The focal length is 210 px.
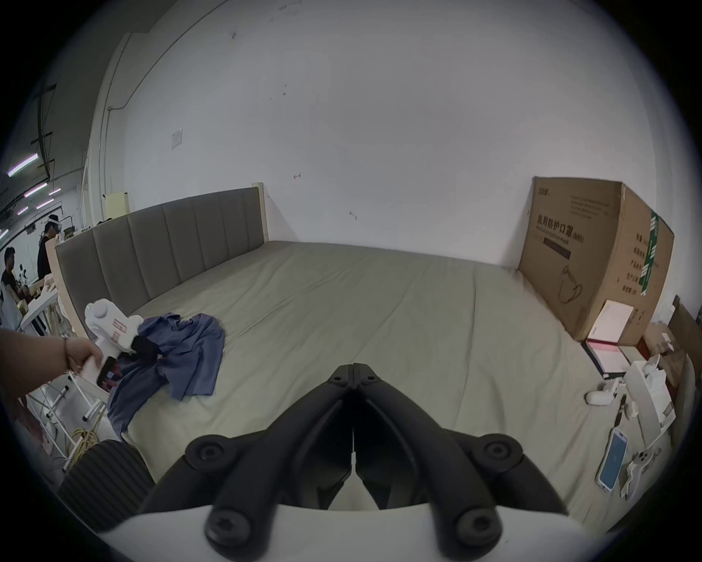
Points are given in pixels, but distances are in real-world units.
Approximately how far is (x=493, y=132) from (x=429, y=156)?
361mm

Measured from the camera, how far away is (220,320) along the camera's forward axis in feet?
1.62

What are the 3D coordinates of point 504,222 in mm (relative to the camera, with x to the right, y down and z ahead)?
(763, -293, 823)

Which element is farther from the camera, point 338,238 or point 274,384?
point 338,238

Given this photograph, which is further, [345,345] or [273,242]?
[273,242]

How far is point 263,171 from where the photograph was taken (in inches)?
43.29

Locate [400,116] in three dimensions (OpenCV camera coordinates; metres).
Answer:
(0.240, -0.790, 0.769)

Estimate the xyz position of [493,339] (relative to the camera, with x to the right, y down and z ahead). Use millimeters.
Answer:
(355, 144, 424)

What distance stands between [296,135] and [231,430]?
127.6cm

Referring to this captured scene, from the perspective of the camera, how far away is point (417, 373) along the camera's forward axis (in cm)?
35.6

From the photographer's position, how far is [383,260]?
2.995ft

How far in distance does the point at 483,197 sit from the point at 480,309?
2.002 feet

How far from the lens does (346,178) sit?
3.239ft

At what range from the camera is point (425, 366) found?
373mm

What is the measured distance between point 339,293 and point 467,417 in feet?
1.56

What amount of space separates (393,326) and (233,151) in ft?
4.84

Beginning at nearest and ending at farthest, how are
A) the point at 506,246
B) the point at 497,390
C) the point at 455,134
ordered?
the point at 497,390, the point at 455,134, the point at 506,246

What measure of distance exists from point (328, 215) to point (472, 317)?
882 millimetres

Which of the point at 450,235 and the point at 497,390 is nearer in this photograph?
the point at 497,390

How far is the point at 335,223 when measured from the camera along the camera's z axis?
1.11m

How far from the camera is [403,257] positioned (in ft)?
3.10

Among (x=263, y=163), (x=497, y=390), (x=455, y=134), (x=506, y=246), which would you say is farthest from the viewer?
(x=263, y=163)

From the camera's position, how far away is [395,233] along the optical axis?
1034mm
